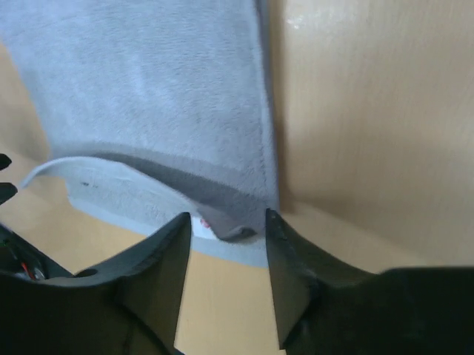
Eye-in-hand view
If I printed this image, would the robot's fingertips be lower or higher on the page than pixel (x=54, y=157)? lower
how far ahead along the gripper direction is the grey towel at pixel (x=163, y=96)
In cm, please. 7.1 centimetres
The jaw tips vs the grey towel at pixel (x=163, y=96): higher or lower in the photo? lower
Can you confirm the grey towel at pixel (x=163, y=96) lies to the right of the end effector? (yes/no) no
